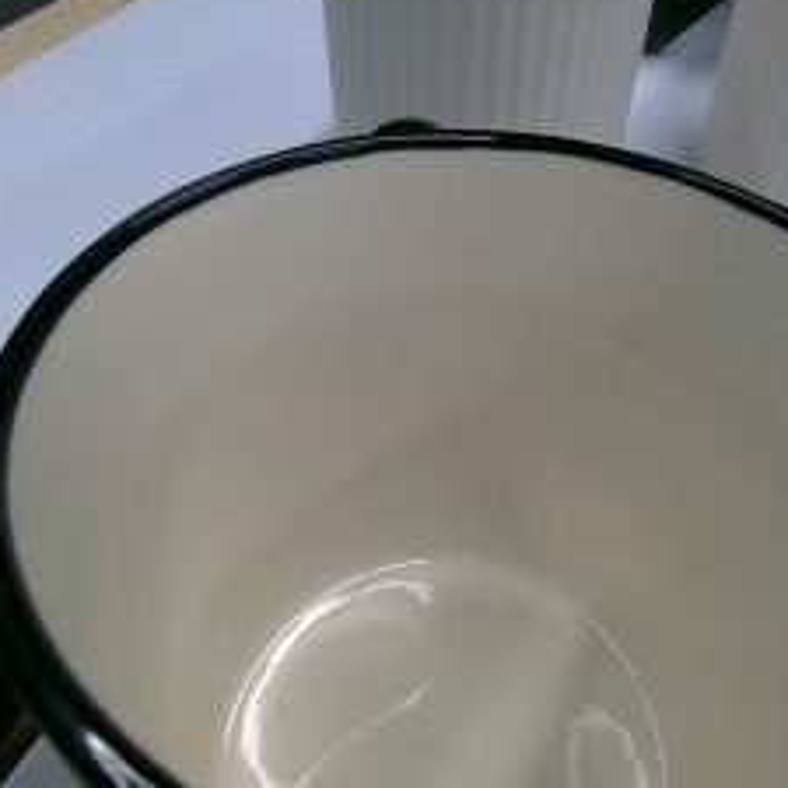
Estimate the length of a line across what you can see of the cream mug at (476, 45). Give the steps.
Real span ≈ 7.8 cm
Edges: (330, 45), (642, 45)
Span in pixels = 642 − 330 = 312 px
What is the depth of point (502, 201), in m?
0.104
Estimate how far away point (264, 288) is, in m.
0.100
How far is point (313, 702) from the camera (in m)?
0.118
